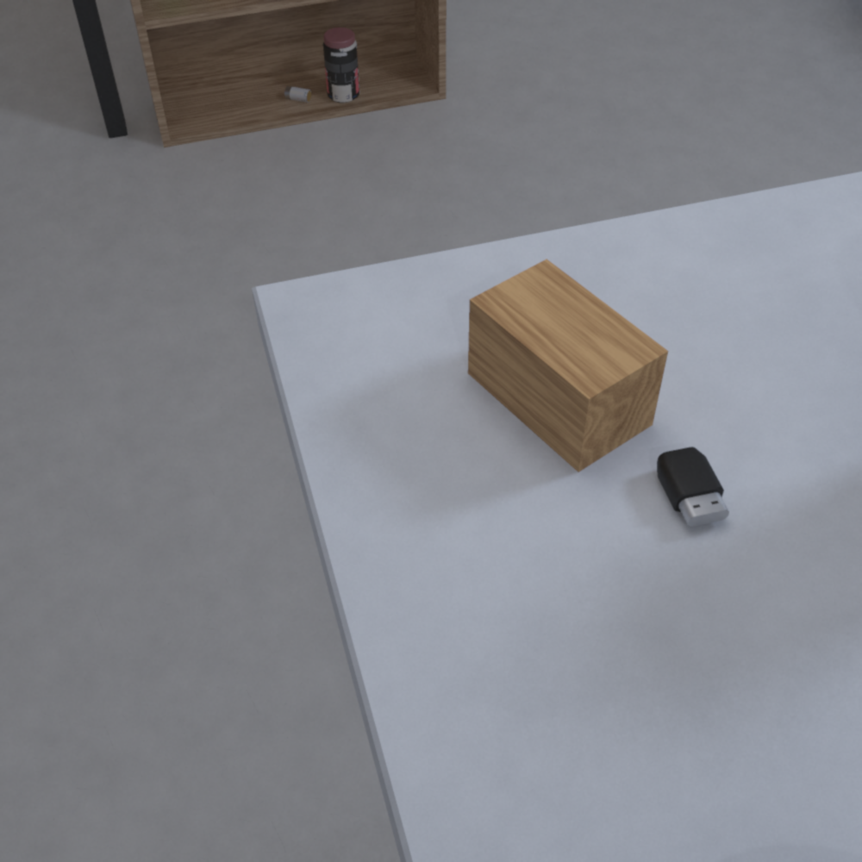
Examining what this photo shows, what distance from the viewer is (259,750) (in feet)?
4.35

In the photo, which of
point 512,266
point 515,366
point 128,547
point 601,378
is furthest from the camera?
point 128,547

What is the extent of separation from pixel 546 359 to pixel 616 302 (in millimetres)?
107

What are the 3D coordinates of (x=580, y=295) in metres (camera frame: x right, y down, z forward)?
(0.065, -0.059, 0.472)

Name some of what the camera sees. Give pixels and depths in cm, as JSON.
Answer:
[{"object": "block", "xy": [565, 363], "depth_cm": 44.4}]

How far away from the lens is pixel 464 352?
514 mm

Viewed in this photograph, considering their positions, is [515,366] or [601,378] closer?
[601,378]

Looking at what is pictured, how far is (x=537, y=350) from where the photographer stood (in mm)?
449

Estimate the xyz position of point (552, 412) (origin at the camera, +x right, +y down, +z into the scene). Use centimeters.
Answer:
(5.1, -0.8, 45.8)

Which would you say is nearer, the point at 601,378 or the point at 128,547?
the point at 601,378

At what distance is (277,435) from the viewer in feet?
5.47

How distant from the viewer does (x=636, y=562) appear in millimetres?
433

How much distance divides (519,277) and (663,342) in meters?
0.09

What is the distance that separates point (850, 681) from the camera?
0.40 metres

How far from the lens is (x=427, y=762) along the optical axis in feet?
1.24

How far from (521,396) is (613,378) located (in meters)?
0.05

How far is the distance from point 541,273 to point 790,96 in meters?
2.05

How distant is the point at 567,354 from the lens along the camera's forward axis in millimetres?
447
